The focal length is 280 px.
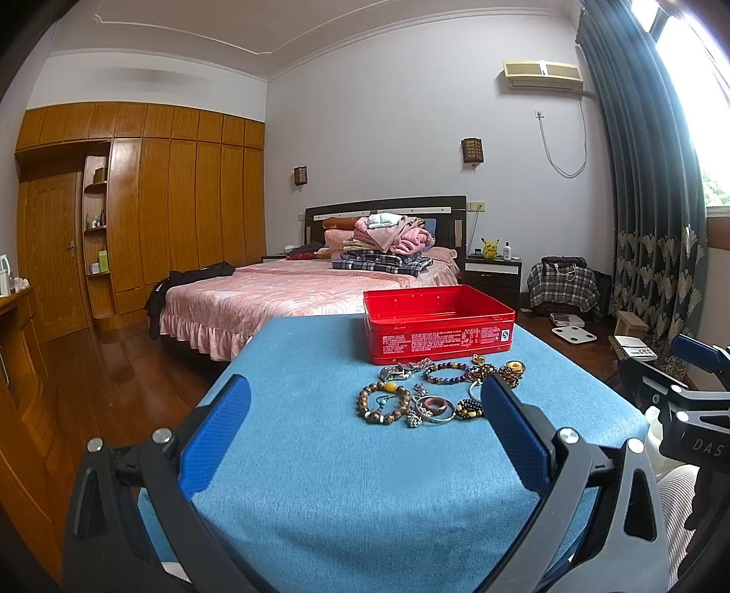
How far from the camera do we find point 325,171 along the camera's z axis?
3130mm

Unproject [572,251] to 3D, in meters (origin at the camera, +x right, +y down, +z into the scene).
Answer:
(1.858, -0.437, 2.017)

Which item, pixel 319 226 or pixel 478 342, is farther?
pixel 319 226

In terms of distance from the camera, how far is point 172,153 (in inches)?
92.58

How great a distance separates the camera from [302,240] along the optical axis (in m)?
3.518

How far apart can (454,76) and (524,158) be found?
1140 millimetres

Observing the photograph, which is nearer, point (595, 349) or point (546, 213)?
point (595, 349)

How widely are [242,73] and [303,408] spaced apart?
15.193ft

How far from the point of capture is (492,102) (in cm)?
202.0

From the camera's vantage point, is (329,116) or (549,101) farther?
(329,116)

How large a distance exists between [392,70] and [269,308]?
3.067 metres

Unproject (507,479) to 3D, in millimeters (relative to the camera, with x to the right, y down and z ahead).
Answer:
(121, 156, 184)

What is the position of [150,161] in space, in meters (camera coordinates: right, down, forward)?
(-2.407, -1.534, 2.129)

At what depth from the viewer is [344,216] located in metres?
3.085

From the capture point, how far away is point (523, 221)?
2.207m

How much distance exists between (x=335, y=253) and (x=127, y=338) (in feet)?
7.372

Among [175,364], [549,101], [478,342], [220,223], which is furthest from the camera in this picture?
[220,223]

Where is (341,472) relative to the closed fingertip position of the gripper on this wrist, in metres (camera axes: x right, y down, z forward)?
(-0.023, 0.118, 0.084)

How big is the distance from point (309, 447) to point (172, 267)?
3276 mm

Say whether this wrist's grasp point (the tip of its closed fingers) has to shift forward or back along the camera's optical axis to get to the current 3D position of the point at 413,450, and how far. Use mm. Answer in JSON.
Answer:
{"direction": "forward", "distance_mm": 109}

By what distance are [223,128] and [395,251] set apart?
314.6cm

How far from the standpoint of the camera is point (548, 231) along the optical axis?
2.105 metres

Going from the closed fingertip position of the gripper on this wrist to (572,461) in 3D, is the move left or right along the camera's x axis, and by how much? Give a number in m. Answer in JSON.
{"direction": "right", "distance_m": 0.055}

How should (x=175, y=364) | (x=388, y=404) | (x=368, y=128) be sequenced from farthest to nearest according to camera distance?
(x=368, y=128)
(x=175, y=364)
(x=388, y=404)

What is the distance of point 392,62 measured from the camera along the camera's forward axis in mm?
2360

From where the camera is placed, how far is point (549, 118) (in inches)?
70.52

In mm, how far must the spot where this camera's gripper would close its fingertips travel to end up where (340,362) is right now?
313
